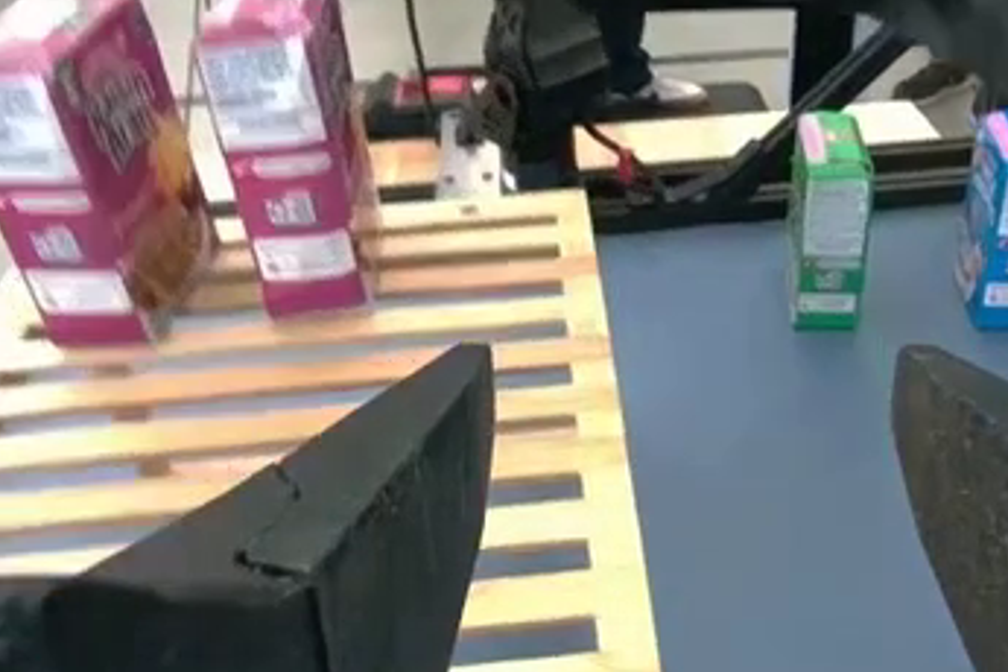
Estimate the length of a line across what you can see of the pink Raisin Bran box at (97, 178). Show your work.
True size ≈ 13.0 cm
Endpoints: (19, 0), (162, 326)
Size in the image = √((162 - 19)² + (326 - 0)²) = 356 px
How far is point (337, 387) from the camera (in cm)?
34.8
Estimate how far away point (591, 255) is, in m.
0.414
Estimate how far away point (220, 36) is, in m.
0.318
